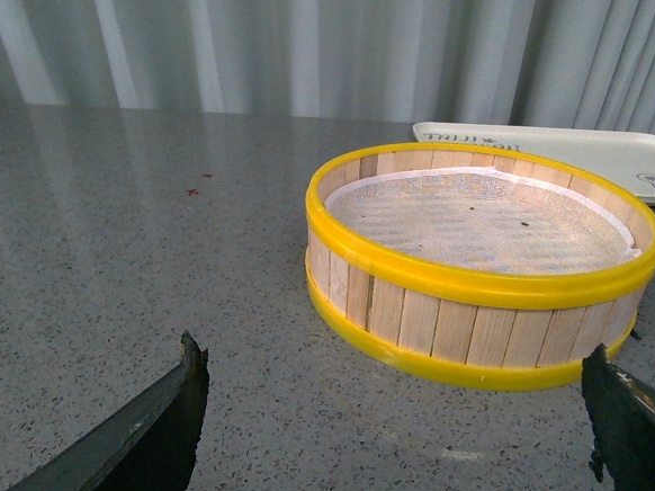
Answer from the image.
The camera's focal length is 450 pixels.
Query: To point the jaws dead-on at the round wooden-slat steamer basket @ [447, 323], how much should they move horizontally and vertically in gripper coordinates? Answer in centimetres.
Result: 3.8 cm to the right and 5.8 cm down
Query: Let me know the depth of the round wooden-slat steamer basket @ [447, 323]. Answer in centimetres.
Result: 21.6 cm
